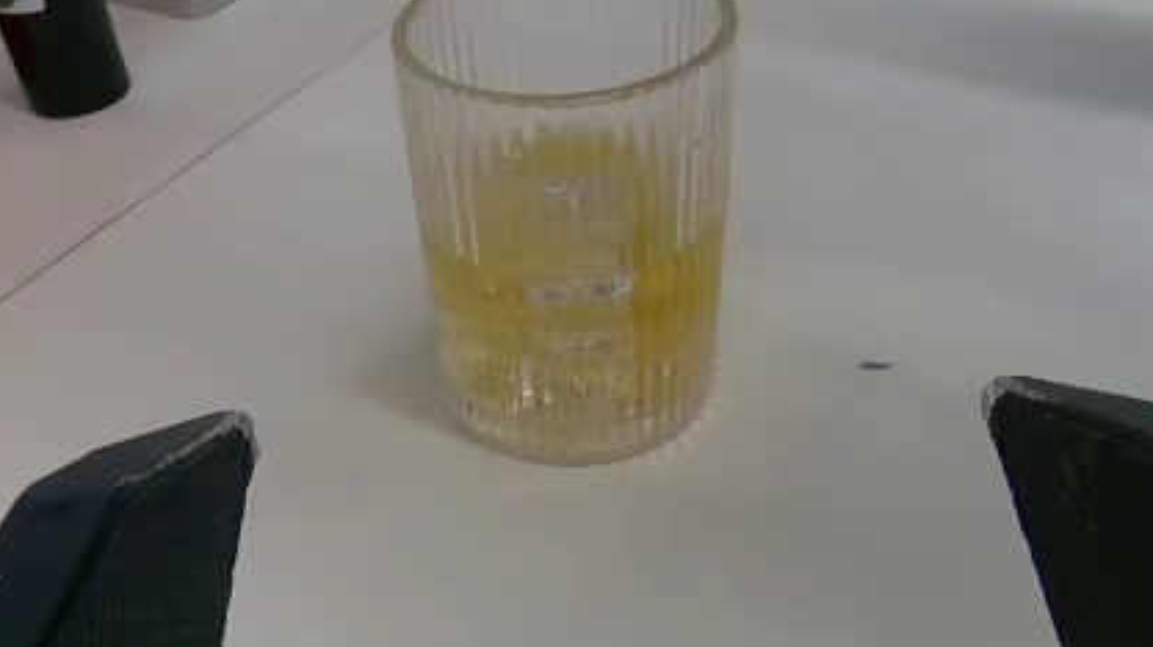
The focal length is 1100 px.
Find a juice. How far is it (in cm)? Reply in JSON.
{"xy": [573, 291], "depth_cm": 21.3}
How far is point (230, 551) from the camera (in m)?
0.095
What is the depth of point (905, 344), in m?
0.270
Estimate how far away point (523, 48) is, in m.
0.243
